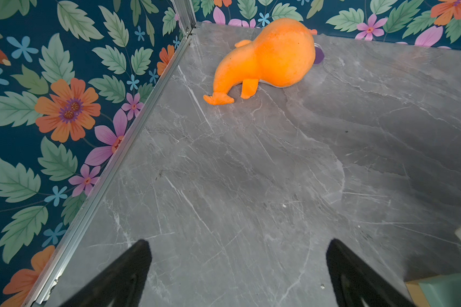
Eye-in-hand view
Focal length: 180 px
Current distance from fingertips to the orange plush toy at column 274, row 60?
Answer:
0.301 meters
